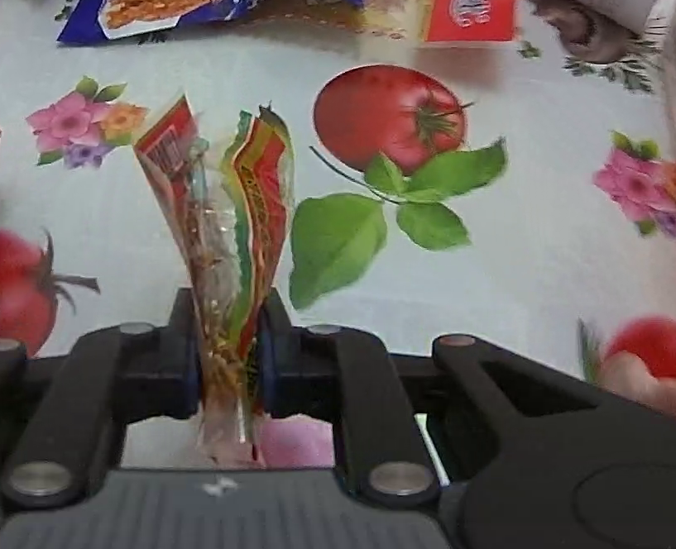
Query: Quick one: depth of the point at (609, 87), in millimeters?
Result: About 281 mm.
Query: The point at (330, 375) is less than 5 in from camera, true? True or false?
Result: True
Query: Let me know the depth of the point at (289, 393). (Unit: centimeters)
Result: Its depth is about 9.8 cm.
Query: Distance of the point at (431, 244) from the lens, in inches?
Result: Maybe 9.1 in.
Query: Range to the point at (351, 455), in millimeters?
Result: 67 mm from the camera.
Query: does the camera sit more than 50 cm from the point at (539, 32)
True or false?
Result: False
